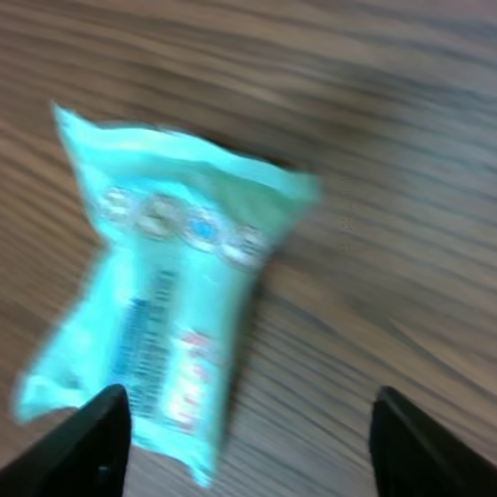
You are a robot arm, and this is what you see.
Move the end effector until it points at the teal packet — how far in each direction, sideways and vertical?
0.7 in left; 1.0 in up
How far back from the lens is the teal packet?
5.5 in
